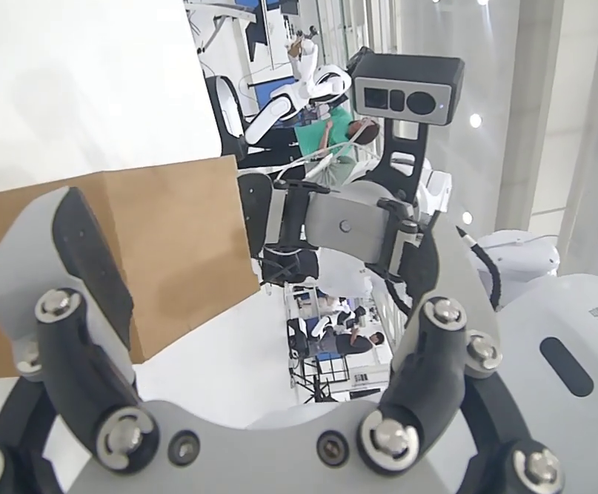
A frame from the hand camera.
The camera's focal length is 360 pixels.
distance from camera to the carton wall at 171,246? 165 millimeters
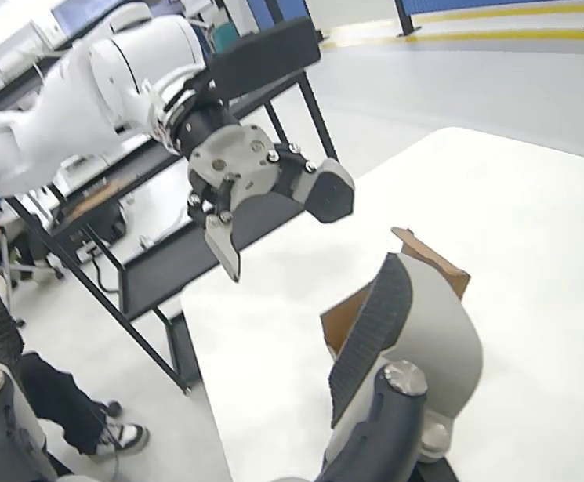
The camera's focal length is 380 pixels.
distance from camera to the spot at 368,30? 3486 millimeters
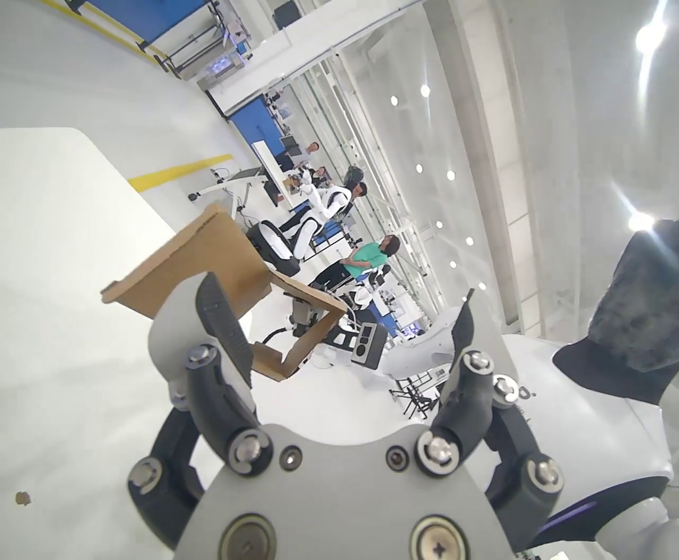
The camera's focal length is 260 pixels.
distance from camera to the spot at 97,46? 1935 millimeters
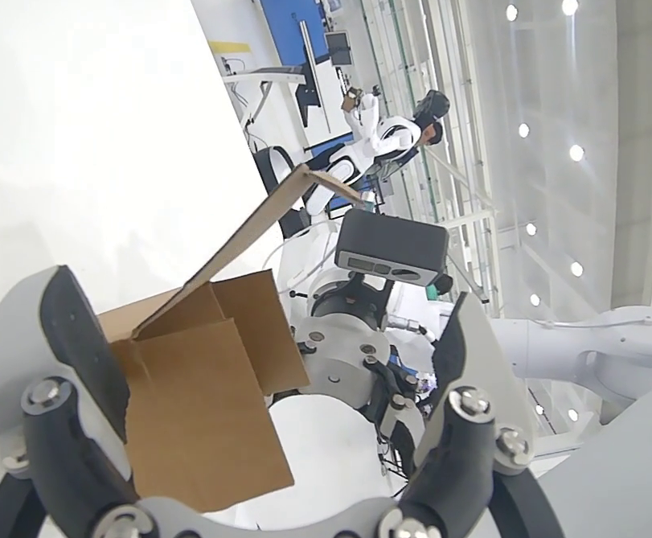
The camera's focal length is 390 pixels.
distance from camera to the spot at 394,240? 246 millimeters
